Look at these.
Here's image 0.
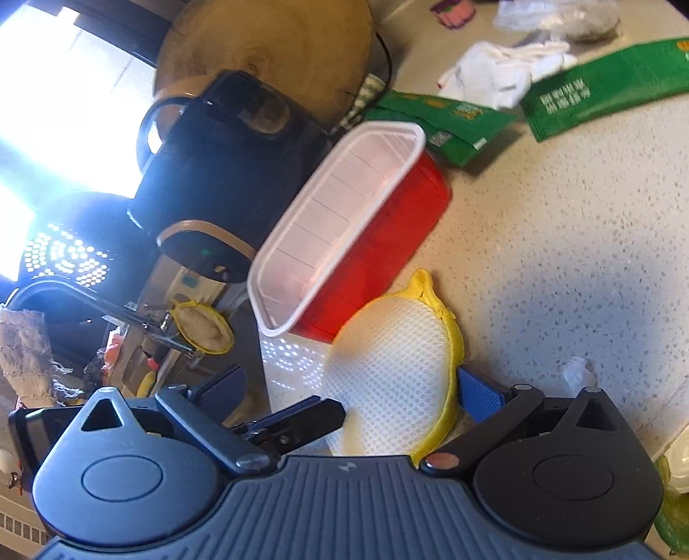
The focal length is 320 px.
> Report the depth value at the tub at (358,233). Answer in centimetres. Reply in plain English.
The depth at the tub at (358,233) is 18.3 centimeters.
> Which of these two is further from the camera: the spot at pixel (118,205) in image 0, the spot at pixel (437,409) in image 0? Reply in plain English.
Comparing how far the spot at pixel (118,205) in image 0 and the spot at pixel (437,409) in image 0 are from the camera, the farther is the spot at pixel (118,205) in image 0.
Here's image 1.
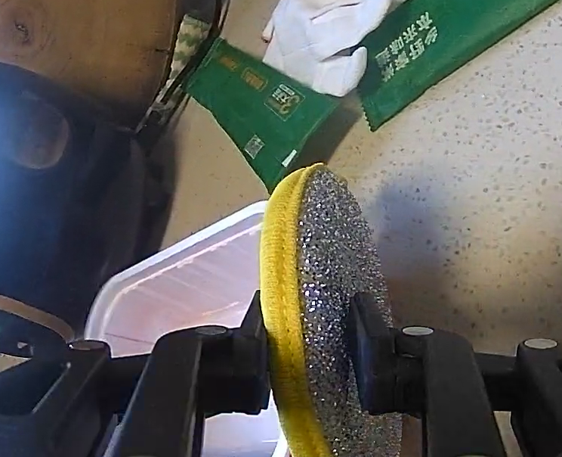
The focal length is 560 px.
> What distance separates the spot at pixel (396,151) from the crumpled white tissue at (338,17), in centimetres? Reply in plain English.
The estimated distance from the crumpled white tissue at (338,17) to the spot at pixel (396,151) is 7.8 centimeters.
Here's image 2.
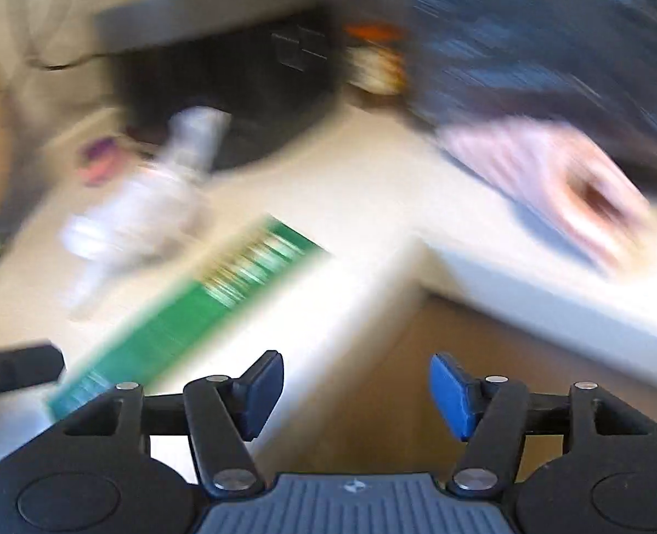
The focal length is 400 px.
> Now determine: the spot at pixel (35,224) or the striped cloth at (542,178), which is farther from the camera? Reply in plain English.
Of the two, the spot at pixel (35,224) and the striped cloth at (542,178), the farther is the spot at pixel (35,224).
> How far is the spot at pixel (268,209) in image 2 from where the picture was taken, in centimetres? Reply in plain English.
The spot at pixel (268,209) in image 2 is at a depth of 40.2 centimeters.
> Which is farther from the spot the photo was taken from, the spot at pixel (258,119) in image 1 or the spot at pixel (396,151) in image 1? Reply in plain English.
Between the spot at pixel (258,119) in image 1 and the spot at pixel (396,151) in image 1, the object deeper in the scene is the spot at pixel (258,119) in image 1.
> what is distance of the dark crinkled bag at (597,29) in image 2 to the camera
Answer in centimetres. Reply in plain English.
The dark crinkled bag at (597,29) in image 2 sits 25.2 centimeters from the camera.
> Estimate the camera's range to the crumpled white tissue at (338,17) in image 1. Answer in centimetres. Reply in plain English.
The crumpled white tissue at (338,17) in image 1 has a depth from the camera of 27.4 centimeters.
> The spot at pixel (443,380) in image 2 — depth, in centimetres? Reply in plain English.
Relative to the camera, the spot at pixel (443,380) in image 2 sits at a depth of 11.8 centimeters.
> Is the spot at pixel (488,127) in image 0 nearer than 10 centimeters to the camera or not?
No
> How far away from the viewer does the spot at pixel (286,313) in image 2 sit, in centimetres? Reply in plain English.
The estimated depth of the spot at pixel (286,313) in image 2 from the camera is 29.6 centimeters.
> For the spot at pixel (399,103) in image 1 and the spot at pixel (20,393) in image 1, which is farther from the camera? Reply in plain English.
From the camera's viewpoint, the farther of the spot at pixel (399,103) in image 1 and the spot at pixel (20,393) in image 1 is the spot at pixel (399,103) in image 1.
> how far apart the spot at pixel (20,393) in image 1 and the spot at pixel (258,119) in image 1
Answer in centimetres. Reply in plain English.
The spot at pixel (20,393) in image 1 and the spot at pixel (258,119) in image 1 are 26.8 centimeters apart.
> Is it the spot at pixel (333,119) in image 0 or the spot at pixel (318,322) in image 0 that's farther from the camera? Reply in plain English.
Of the spot at pixel (333,119) in image 0 and the spot at pixel (318,322) in image 0, the more remote from the camera is the spot at pixel (333,119) in image 0.
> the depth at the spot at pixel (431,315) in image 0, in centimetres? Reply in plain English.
Along the camera's viewing axis, the spot at pixel (431,315) in image 0 is 16.8 centimeters out.
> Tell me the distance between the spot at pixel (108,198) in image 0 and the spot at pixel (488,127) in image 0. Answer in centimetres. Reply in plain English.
Going straight from the spot at pixel (108,198) in image 0 to the spot at pixel (488,127) in image 0 covers 64.2 centimeters.
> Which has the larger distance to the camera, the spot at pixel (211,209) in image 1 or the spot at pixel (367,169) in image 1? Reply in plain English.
Of the two, the spot at pixel (211,209) in image 1 and the spot at pixel (367,169) in image 1, the farther is the spot at pixel (211,209) in image 1.
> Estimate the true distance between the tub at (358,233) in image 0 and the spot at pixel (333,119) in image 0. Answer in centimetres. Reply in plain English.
Between the tub at (358,233) in image 0 and the spot at pixel (333,119) in image 0, the distance is 29.3 centimeters.
